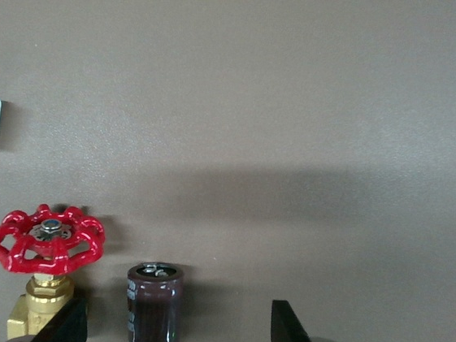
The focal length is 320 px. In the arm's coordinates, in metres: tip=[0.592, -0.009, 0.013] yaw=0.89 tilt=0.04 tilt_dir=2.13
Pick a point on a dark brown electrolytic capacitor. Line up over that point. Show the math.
Dark brown electrolytic capacitor: pixel (154, 325)
Going straight down, the gripper lands at: (178, 317)
Gap right in the picture: about -0.012 m
Gap up in the picture: about 0.001 m
Picture right, in the arm's axes = (cos(yaw), sin(yaw)) = (cos(0.89), sin(0.89)) = (0.629, 0.777)
Picture up, in the arm's axes = (-sin(yaw), cos(yaw)) = (-0.777, 0.629)
Move = gap right * picture right + gap up * picture up = -0.012 * (0.629, 0.777) + 0.001 * (-0.777, 0.629) = (-0.008, -0.009) m
Goal = tip + move = (0.592, -0.009) + (-0.008, -0.009) = (0.584, -0.018) m
Distance to move = sqrt((-0.008)^2 + (-0.009)^2) = 0.012 m
Lined up before the move (within 0.02 m)? 0.012 < 0.02, so yes
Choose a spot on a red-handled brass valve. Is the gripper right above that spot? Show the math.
Red-handled brass valve: pixel (45, 241)
Going straight down, the gripper lands at: (178, 317)
Gap right in the picture: about -0.058 m
Gap up in the picture: about 0.046 m
Picture right, in the arm's axes = (cos(yaw), sin(yaw)) = (cos(0.89), sin(0.89)) = (0.629, 0.777)
Picture up, in the arm's axes = (-sin(yaw), cos(yaw)) = (-0.777, 0.629)
Move = gap right * picture right + gap up * picture up = -0.058 * (0.629, 0.777) + 0.046 * (-0.777, 0.629) = (-0.072, -0.016) m
Goal = tip + move = (0.592, -0.009) + (-0.072, -0.016) = (0.520, -0.025) m
Distance to move = sqrt((-0.072)^2 + (-0.016)^2) = 0.074 m
Lined up (within 0.02 m)? 0.074 >= 0.02, so no
